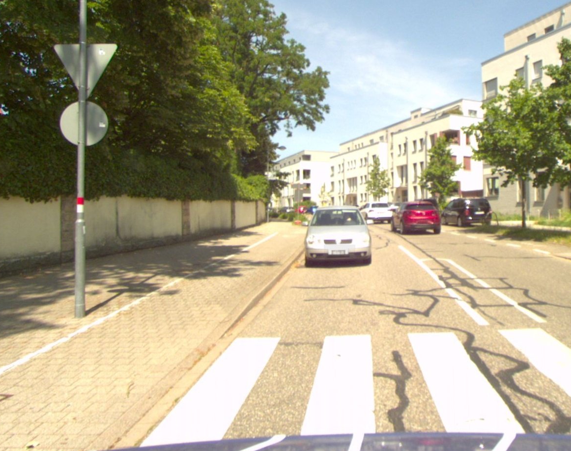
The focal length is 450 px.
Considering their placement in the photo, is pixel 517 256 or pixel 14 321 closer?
pixel 14 321

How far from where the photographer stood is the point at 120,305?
24.7 feet

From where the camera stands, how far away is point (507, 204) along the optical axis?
3465cm

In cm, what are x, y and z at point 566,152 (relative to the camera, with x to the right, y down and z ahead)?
(875, -226, 1247)

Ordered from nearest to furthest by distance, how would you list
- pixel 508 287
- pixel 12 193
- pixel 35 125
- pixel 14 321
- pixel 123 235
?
pixel 14 321, pixel 508 287, pixel 12 193, pixel 35 125, pixel 123 235

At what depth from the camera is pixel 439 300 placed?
7.12 meters

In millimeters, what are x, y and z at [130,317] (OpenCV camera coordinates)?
(-2094, 1288, 6869)

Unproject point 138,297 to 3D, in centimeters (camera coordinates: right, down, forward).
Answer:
(-235, 119, 809)

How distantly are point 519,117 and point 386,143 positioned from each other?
163 ft

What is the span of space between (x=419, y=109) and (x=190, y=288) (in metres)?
55.5

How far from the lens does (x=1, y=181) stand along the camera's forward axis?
915 cm

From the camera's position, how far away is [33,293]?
345 inches

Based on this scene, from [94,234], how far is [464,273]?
893 centimetres

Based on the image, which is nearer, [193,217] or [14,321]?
[14,321]

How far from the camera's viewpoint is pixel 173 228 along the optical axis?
52.1 feet

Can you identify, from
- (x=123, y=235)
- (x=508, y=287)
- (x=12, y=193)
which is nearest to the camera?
(x=508, y=287)

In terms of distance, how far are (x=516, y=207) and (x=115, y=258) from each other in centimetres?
3133

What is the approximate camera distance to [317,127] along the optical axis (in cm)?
3519

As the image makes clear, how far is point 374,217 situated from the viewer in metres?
30.0

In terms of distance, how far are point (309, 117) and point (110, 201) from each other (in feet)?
76.8

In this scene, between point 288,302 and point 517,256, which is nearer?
point 288,302

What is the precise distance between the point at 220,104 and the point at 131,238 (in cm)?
639

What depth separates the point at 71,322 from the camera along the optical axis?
6798 millimetres
